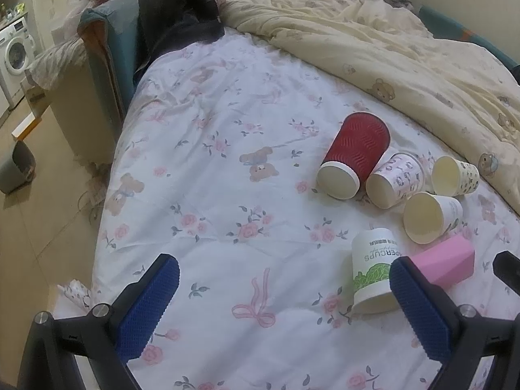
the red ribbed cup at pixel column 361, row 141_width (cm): 6.7
